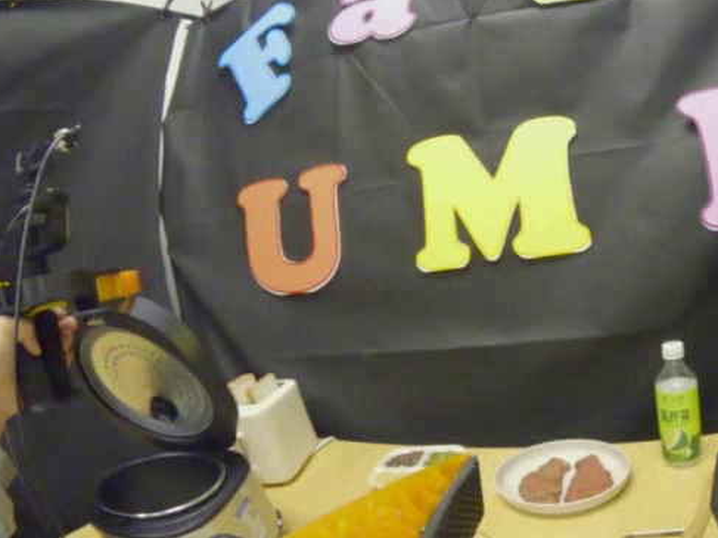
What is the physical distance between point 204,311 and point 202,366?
2.390 ft

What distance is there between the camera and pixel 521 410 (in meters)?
0.851

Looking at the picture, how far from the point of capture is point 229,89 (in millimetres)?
1221

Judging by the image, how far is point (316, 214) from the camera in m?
1.065

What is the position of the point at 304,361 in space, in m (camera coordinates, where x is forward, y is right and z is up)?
(1.086, -0.137, -0.232)

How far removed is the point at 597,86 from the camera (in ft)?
2.501

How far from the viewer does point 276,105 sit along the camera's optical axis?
1.140 meters

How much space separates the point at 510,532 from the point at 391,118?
2.892 feet

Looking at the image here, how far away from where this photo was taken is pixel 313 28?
1.094 metres

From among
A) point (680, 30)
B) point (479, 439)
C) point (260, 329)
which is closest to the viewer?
point (680, 30)

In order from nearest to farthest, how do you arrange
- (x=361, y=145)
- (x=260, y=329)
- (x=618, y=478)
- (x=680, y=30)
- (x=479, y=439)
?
(x=618, y=478)
(x=680, y=30)
(x=479, y=439)
(x=361, y=145)
(x=260, y=329)

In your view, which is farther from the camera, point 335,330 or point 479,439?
point 335,330

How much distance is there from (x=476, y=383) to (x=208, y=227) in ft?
2.626

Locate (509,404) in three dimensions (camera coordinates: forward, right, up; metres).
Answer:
(0.863, 0.278, -0.302)

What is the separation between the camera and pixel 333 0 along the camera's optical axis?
3.499 feet

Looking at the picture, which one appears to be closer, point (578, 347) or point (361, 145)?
point (578, 347)

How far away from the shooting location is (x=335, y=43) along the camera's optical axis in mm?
1055

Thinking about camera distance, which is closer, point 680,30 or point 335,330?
point 680,30

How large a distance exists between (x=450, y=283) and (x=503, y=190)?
22.7 centimetres

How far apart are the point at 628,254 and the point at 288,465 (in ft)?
2.464

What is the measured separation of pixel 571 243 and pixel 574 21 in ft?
1.706

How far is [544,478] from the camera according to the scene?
578 millimetres

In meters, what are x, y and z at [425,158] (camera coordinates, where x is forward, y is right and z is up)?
(0.943, 0.124, 0.251)
